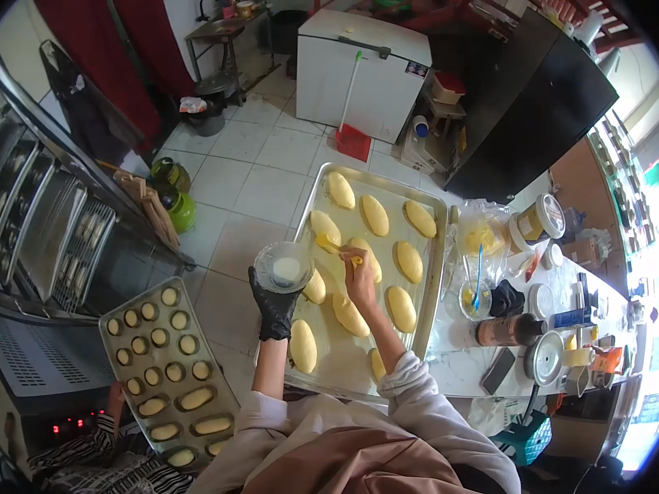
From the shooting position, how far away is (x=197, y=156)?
5.102 ft

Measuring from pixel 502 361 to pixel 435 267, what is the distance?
4.068ft

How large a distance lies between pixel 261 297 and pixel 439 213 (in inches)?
21.92

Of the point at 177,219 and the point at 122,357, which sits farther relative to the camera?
the point at 177,219

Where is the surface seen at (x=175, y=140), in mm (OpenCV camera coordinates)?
(-1149, -821, 1547)

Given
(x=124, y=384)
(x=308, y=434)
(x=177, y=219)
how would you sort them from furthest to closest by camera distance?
(x=177, y=219), (x=124, y=384), (x=308, y=434)

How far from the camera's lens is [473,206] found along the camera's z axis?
717 millimetres

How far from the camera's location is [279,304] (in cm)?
47.1

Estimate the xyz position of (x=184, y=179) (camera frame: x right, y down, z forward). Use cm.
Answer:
(-89.6, -42.9, 136.1)

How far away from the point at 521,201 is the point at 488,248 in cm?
173.8

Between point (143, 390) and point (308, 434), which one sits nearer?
point (308, 434)

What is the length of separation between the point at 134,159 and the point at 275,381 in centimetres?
162.1

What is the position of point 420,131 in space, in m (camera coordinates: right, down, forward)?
(0.644, -0.800, 1.564)

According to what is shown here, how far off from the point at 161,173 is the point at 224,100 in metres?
0.69

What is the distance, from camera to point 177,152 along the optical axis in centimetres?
154.2

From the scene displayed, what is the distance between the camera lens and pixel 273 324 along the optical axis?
17.85 inches

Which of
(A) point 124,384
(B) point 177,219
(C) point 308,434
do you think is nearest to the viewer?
(C) point 308,434

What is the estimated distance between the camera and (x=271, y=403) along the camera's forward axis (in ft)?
1.21

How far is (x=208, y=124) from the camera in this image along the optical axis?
1614mm

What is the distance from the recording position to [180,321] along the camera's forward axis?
0.63 meters

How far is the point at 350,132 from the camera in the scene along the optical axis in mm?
1713

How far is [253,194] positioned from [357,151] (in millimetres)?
798

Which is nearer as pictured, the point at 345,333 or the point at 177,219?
the point at 345,333
